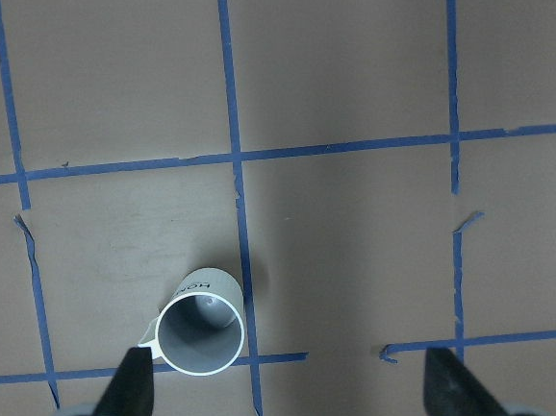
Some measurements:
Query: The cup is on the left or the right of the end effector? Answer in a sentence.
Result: The cup is positioned to the gripper's left.
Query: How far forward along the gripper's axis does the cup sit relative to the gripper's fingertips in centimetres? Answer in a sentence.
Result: Along the gripper's pointing direction, the cup lies ahead of the fingertips by 32.5 cm.
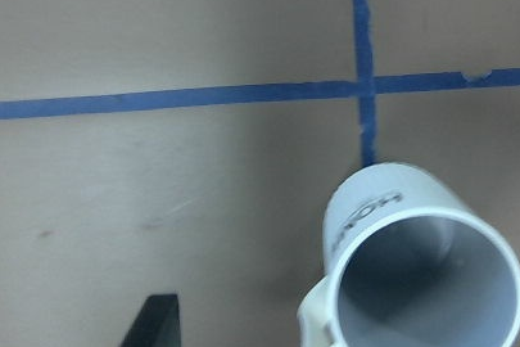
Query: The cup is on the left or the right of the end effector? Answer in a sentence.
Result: The cup is positioned to the gripper's right.
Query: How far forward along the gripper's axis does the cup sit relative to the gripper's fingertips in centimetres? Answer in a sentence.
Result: Along the gripper's pointing direction, the cup lies ahead of the fingertips by 14.9 cm.
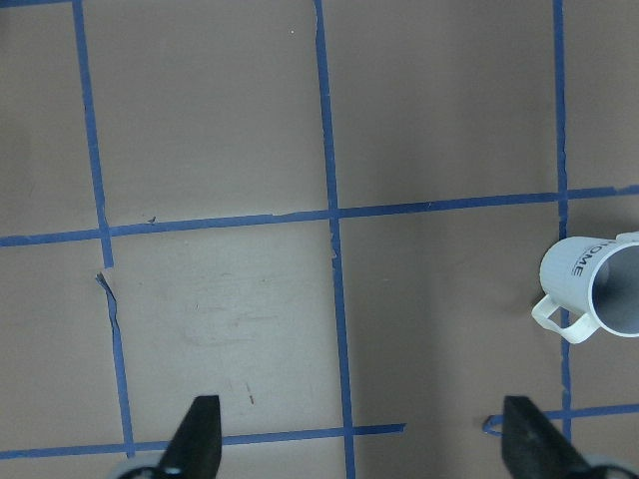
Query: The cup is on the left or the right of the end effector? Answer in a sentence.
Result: The cup is positioned to the gripper's right.
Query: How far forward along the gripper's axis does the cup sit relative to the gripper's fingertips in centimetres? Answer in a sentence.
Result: Along the gripper's pointing direction, the cup lies ahead of the fingertips by 24.0 cm.
